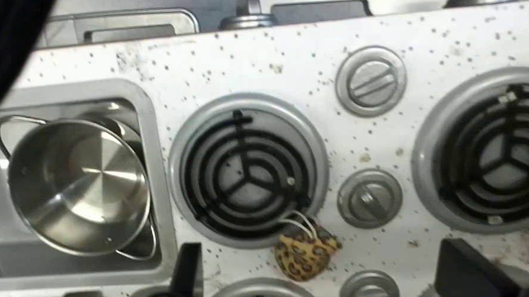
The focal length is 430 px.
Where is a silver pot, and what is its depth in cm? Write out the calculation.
Location: (78, 181)
Edges: (9, 185), (149, 190)
Size in pixels = sqrt((149 - 9)^2 + (190 - 185)^2) = 140 px
Physical size ≈ 13.4 cm
Distance = focal length * physical size / size in pixels = 430 * 13.4 / 140 = 41.2 cm
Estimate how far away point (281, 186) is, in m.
0.364
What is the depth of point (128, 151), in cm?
38.1
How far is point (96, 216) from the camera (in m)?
0.415
